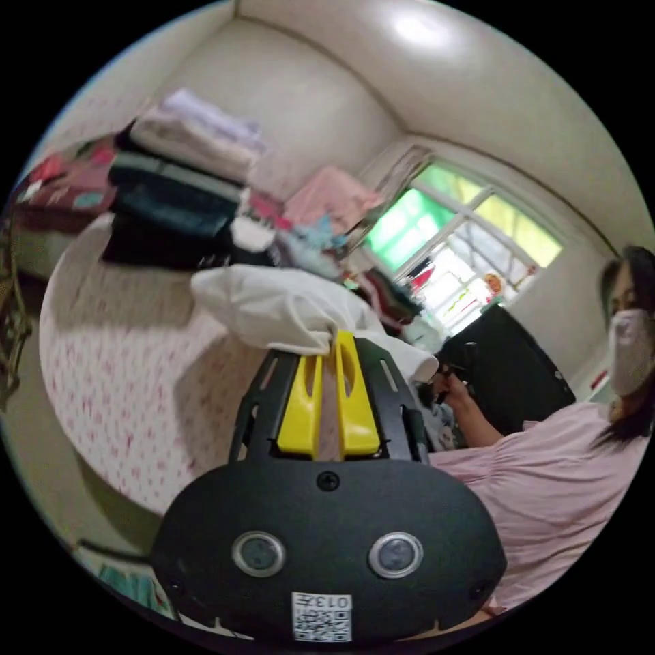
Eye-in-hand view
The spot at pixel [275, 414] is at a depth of 7 cm.
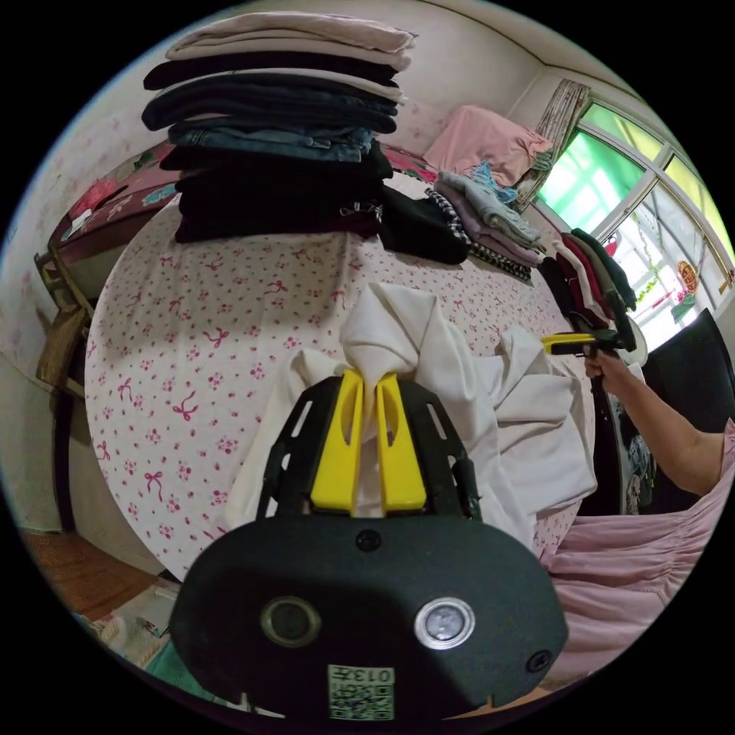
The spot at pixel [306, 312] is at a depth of 27 cm.
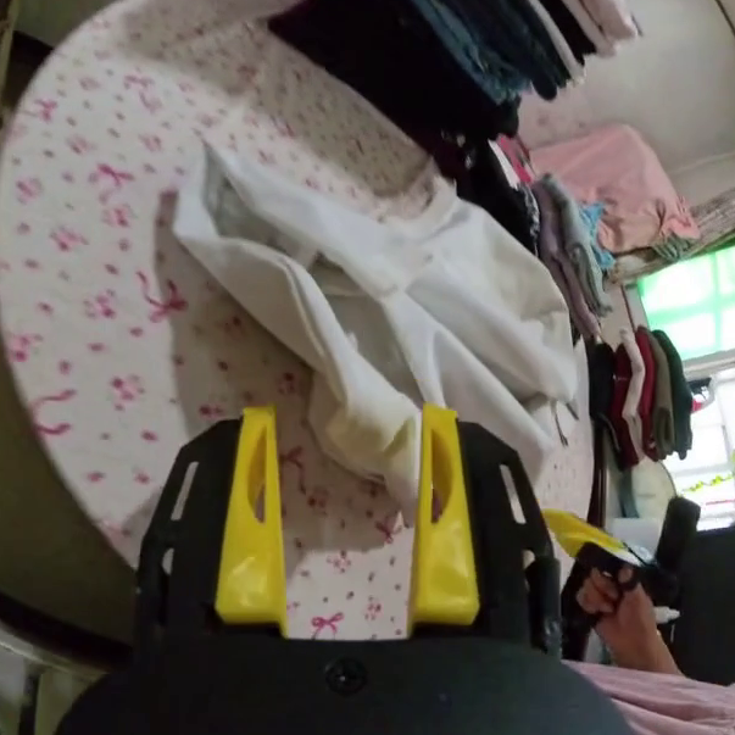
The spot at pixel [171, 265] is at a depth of 18 cm.
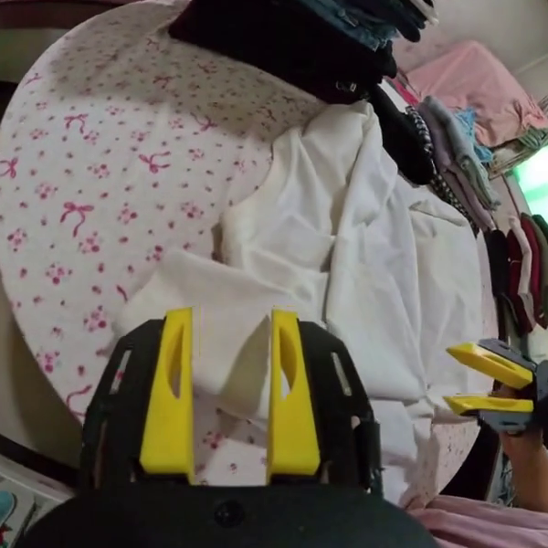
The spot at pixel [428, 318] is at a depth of 39 cm.
